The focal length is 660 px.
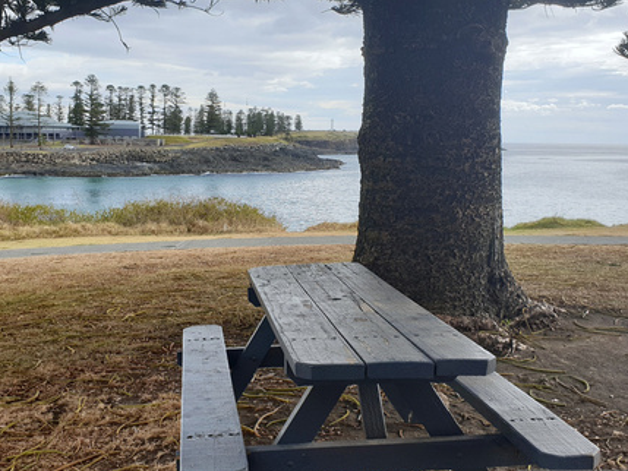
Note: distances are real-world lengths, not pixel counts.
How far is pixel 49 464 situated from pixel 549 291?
4552 millimetres

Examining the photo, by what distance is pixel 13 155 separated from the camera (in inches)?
2714

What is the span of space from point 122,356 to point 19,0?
2936 mm

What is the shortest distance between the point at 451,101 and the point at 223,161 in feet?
223

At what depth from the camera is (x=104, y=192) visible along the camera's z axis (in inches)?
1711

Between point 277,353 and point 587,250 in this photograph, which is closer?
point 277,353

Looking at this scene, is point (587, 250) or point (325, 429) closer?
point (325, 429)

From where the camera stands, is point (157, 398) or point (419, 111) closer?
point (157, 398)

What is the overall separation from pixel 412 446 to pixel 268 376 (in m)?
2.07

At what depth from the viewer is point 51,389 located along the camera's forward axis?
3654mm

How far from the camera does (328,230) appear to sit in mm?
16228

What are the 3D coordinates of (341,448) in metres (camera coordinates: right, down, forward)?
(0.08, 0.63, 1.95)

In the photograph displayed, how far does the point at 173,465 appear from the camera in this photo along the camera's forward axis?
8.94ft

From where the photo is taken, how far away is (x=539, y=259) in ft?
27.4

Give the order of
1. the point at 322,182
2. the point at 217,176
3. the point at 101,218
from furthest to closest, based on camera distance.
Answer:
the point at 217,176 → the point at 322,182 → the point at 101,218

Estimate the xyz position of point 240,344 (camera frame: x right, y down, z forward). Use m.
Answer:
(-0.48, 0.71, 4.29)

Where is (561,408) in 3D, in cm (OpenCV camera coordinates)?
(124, 88, 338)

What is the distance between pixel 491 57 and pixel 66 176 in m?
61.1

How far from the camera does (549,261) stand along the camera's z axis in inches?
322

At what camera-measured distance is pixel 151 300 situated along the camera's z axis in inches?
228

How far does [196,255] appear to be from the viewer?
9160 mm

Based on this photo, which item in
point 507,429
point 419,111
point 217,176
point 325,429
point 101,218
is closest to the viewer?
point 507,429

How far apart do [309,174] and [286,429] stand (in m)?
63.1
